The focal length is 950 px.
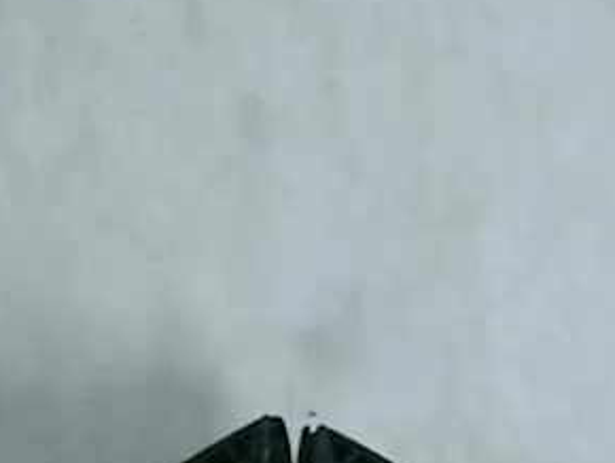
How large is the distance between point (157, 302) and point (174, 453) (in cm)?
2.2

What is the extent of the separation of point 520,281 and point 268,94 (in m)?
0.049

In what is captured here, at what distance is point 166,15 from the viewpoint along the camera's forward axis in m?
0.145

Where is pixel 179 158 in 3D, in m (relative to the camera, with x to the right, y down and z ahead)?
(-0.018, -0.010, 0.141)

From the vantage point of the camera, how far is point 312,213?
145 millimetres

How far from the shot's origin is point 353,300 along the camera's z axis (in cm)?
14.4

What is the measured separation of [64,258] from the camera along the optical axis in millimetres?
135

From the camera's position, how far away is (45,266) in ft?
0.441

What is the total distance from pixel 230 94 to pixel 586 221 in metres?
0.061

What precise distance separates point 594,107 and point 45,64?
86 millimetres

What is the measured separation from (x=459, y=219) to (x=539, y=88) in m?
0.026

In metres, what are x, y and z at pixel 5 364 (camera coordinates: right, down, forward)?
(-0.041, 0.018, 0.131)

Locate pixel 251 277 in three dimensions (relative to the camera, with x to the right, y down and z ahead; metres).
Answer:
(-0.008, 0.007, 0.141)

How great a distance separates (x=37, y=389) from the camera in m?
0.131

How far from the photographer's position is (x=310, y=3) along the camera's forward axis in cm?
15.0

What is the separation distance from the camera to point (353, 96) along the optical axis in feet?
0.489

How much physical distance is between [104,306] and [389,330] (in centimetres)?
4.2

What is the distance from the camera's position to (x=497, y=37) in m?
0.156
